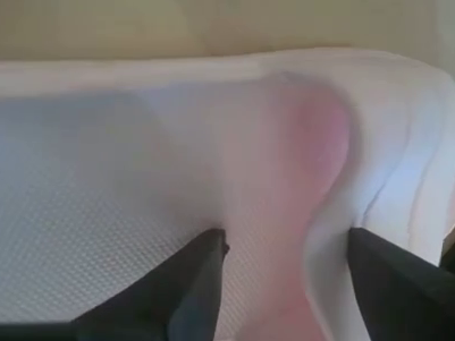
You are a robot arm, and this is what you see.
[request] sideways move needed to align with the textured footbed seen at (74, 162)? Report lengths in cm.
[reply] left: 5.8 cm
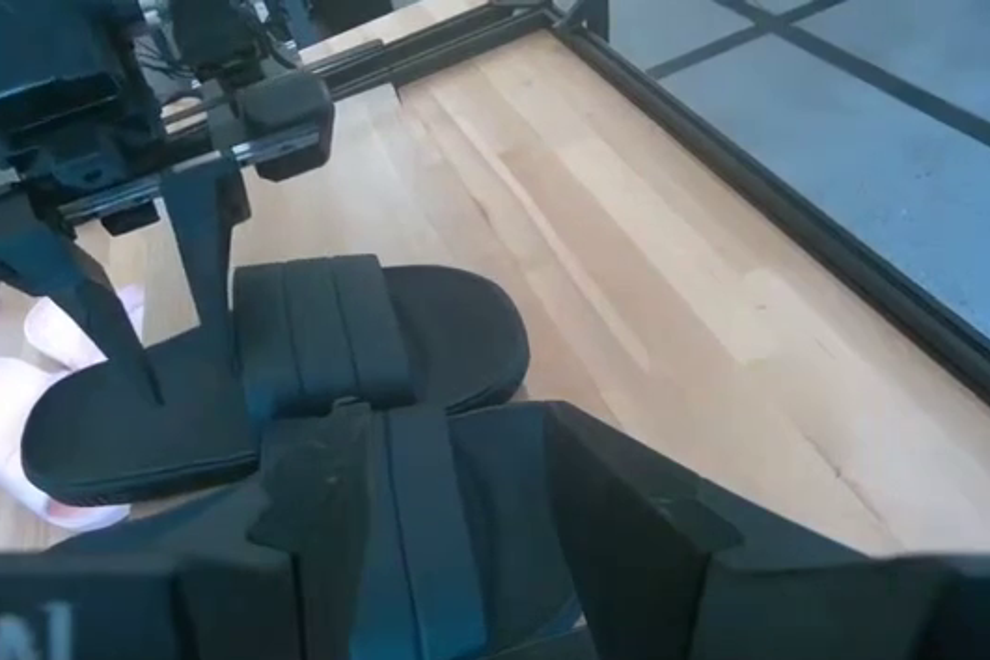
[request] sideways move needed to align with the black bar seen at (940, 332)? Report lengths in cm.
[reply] right: 33.7 cm
